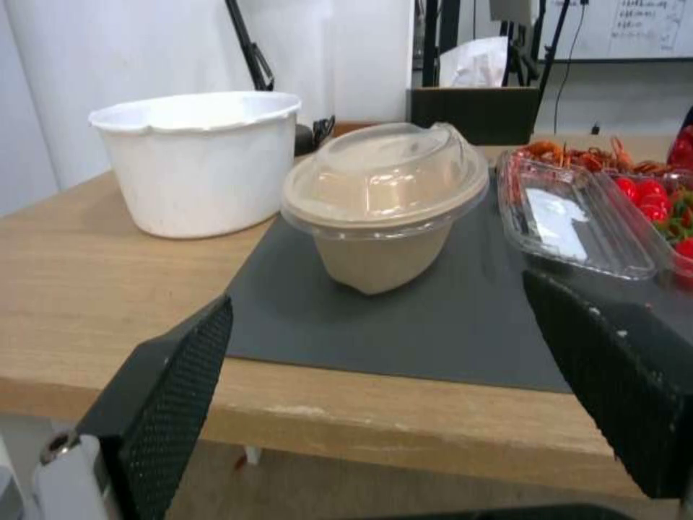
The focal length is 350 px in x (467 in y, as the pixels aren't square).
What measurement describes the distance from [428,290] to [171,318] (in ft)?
0.66

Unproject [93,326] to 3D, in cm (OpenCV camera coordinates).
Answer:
(-19.5, 3.7, 26.8)

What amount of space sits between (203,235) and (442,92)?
463 millimetres

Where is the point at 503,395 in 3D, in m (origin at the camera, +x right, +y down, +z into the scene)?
(0.088, 0.056, 0.195)

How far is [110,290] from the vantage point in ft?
1.00

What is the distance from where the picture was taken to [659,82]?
2.43 m

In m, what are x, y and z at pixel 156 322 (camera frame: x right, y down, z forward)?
(-0.146, 0.035, 0.268)

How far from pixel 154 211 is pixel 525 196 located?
38.2 cm

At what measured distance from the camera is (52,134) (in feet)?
2.88

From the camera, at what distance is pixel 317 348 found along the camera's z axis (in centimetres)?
23.3

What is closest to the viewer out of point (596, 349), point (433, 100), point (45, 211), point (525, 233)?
point (596, 349)

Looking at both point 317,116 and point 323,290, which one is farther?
point 317,116

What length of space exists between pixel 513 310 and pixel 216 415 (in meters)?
0.21

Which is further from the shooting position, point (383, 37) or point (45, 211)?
point (383, 37)

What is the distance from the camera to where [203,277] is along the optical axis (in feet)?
1.03

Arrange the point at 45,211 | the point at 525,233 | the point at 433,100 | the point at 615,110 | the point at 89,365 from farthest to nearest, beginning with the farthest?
the point at 615,110
the point at 433,100
the point at 45,211
the point at 525,233
the point at 89,365

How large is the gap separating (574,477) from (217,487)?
106.4cm

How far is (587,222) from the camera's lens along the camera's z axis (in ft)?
1.07

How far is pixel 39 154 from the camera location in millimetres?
851

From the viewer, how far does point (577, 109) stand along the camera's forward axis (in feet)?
8.39

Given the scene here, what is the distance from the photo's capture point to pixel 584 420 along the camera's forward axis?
0.592ft

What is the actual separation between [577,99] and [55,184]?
3.02 metres

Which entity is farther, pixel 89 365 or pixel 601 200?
pixel 601 200
